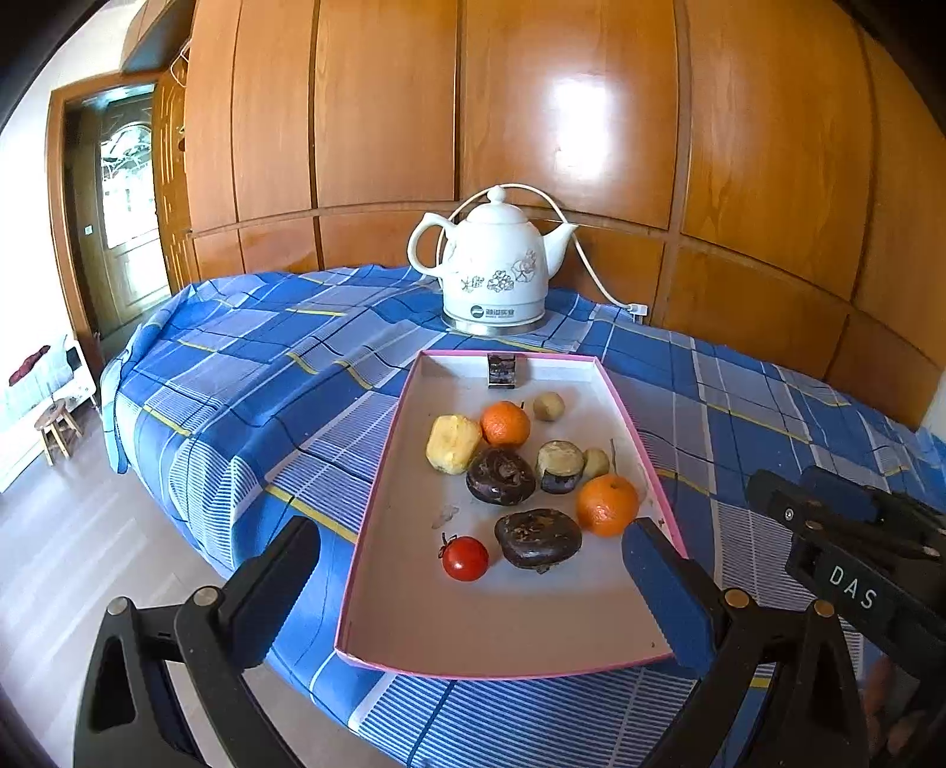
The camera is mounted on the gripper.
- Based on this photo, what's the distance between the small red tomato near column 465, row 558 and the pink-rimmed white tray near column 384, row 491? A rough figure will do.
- Estimated: 8 centimeters.
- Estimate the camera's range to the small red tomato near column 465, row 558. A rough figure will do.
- It's roughly 19 centimeters from the lens.
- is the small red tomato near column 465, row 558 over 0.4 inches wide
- Yes
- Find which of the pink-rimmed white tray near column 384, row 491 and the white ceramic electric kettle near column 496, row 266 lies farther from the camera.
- Probably the white ceramic electric kettle.
